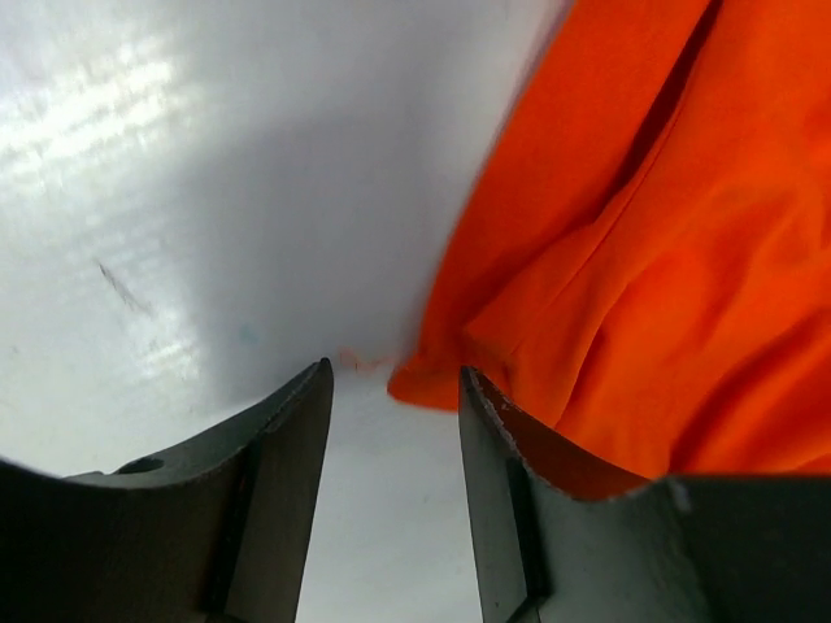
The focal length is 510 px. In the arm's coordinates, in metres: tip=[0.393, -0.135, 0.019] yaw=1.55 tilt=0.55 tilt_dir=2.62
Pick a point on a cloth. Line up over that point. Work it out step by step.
Cloth: at (632, 278)
Going straight down, the gripper lands at: (387, 362)
Error right in the image ≈ 0.077 m
Error up in the image ≈ 0.024 m
Image right, in the arm's axes = (cos(yaw), sin(yaw)) = (cos(1.55), sin(1.55)) = (0.021, 1.000)
Image up, in the arm's axes = (-sin(yaw), cos(yaw)) = (-1.000, 0.021)
Move = error right × image right + error up × image up = 0.077 × (0.021, 1.000) + 0.024 × (-1.000, 0.021) = (-0.022, 0.078) m
New position = tip + move = (0.393, -0.135) + (-0.022, 0.078) = (0.371, -0.057) m
Distance to move = √((-0.022)² + 0.078²) = 0.081 m
Lined up before the move (within 0.02 m)? 0.081 ≥ 0.02, so no
